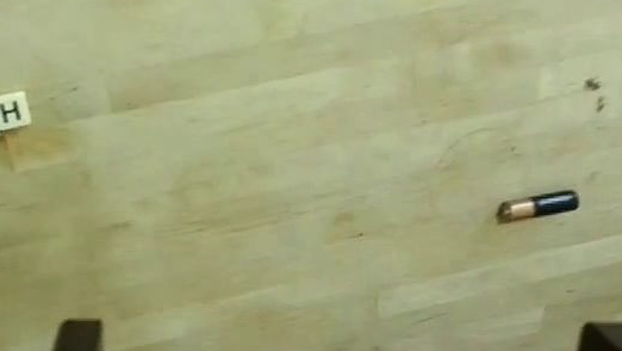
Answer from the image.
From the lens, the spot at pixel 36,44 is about 45.0 centimeters away.
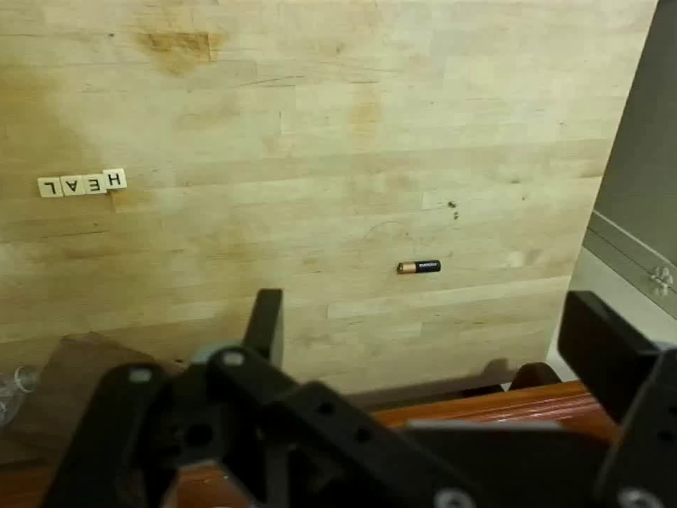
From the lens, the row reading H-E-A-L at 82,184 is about 47.5 centimeters away.
